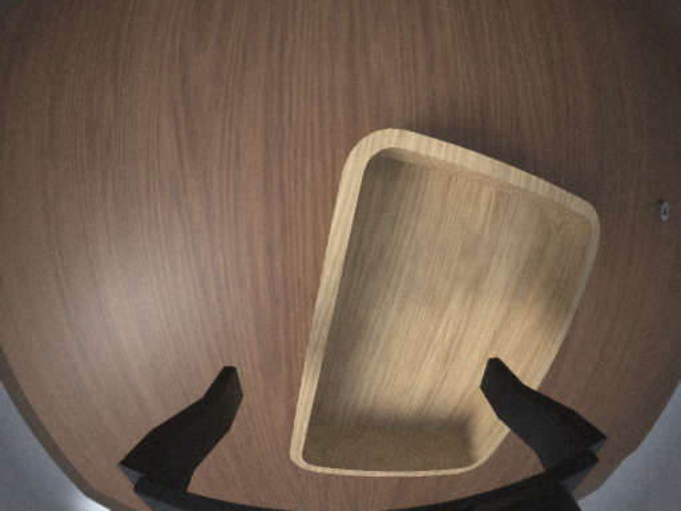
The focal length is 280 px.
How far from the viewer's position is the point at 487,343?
15.4 centimetres

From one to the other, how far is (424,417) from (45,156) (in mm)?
338

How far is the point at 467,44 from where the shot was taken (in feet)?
0.366

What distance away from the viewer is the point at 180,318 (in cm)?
15.0

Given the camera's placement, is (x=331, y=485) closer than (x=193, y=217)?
No

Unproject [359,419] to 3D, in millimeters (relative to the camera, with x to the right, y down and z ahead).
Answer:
(13, 110, 167)

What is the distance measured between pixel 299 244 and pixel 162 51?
5.52 inches

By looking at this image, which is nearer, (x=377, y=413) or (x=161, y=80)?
(x=161, y=80)

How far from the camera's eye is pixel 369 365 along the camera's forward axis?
15.5 cm

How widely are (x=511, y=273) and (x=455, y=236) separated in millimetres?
45

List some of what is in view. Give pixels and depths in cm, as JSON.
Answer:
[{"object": "tray", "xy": [434, 305], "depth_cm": 14.6}]

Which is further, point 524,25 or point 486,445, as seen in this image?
point 486,445

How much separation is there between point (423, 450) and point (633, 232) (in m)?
0.234

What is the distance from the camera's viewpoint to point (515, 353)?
143 mm

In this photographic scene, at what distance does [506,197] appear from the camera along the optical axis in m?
0.131

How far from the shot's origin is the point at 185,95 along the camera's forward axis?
0.385 feet

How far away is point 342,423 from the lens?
16.8 centimetres

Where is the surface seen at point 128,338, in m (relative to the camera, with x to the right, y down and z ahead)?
(-0.150, 0.059, 0.155)
